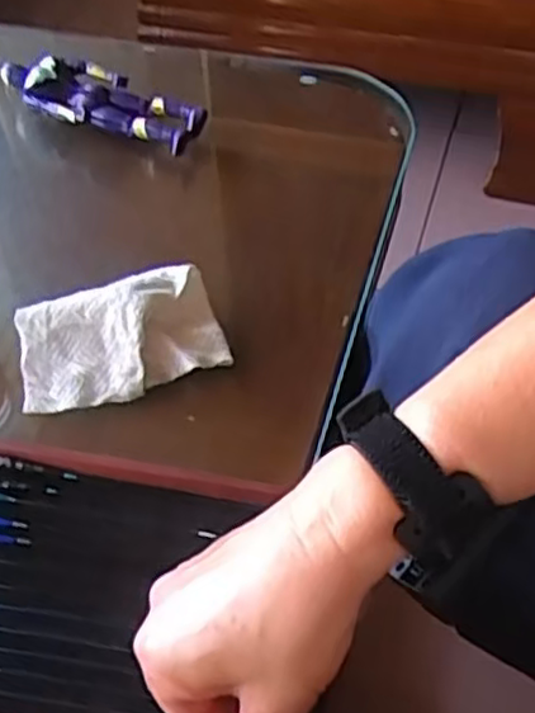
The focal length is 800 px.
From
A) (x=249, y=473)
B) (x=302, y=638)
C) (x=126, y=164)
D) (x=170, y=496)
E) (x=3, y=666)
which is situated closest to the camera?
(x=302, y=638)

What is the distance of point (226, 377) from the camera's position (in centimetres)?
50.3

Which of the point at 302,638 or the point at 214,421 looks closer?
the point at 302,638

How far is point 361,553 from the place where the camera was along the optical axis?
0.943 ft

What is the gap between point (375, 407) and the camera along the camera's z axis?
0.32 meters

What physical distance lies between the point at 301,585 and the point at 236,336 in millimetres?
250

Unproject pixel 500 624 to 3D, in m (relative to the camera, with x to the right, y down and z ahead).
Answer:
(0.126, 0.145, 0.422)

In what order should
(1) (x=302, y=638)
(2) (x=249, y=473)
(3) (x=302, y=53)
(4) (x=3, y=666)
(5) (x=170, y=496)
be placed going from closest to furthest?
1. (1) (x=302, y=638)
2. (4) (x=3, y=666)
3. (5) (x=170, y=496)
4. (2) (x=249, y=473)
5. (3) (x=302, y=53)

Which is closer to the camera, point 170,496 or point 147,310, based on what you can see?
point 170,496

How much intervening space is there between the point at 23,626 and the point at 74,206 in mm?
352

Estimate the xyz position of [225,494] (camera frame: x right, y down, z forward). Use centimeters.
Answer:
(-2.4, 7.6, 43.9)

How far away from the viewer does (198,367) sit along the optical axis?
1.631 feet

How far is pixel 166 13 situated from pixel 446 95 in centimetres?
43.3

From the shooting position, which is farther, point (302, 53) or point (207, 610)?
point (302, 53)

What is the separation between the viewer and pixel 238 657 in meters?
0.29

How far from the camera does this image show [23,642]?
1.275 ft

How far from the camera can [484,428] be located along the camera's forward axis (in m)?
0.29

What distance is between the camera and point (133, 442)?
48.5cm

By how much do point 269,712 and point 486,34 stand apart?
106.5 cm

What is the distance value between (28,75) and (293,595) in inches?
20.38

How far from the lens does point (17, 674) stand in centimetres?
37.9

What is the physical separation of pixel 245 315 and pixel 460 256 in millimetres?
168

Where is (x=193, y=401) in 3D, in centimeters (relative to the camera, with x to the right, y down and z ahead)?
(-4.6, 2.8, 49.6)
